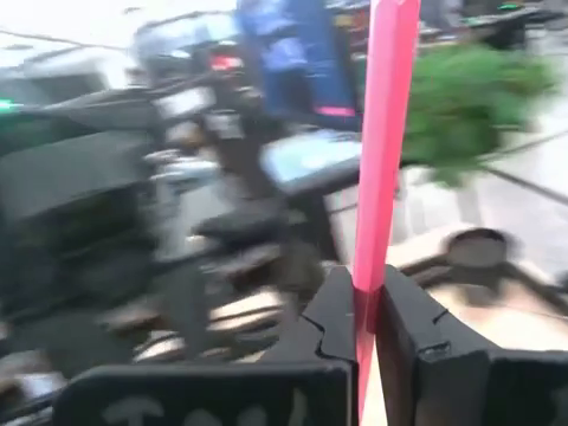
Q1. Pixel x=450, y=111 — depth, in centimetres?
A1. That's 45.2 cm.

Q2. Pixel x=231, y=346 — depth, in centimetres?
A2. That's 70.2 cm.

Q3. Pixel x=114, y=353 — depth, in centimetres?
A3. That's 17.2 cm.

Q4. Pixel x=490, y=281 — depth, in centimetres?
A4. That's 59.1 cm.

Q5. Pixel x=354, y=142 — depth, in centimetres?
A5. That's 122.8 cm.

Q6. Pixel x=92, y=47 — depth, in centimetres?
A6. That's 314.2 cm.

